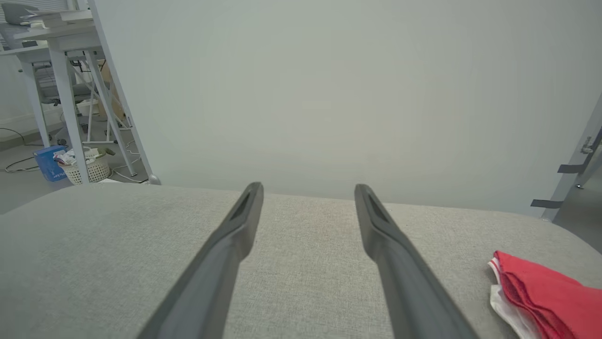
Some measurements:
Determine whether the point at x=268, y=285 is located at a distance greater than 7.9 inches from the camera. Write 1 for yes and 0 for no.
1
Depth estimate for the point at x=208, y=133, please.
0.698 metres
